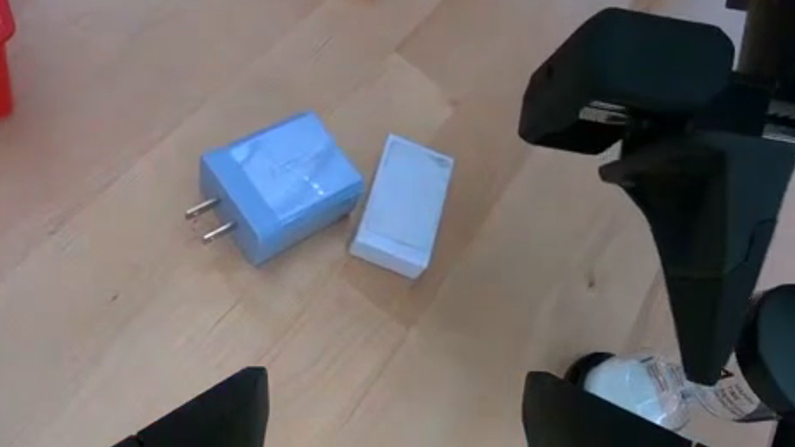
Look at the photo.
measured depth of the white rectangle: 251 mm
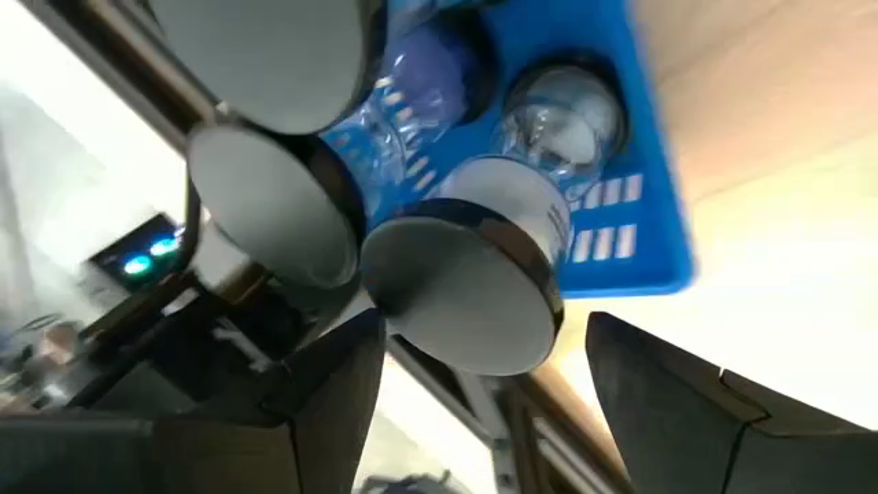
measured depth of the blue tray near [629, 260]: 130 mm
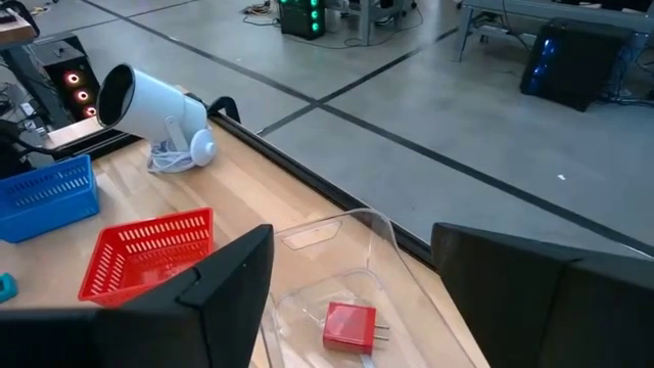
measured depth of the red plug: 368 mm
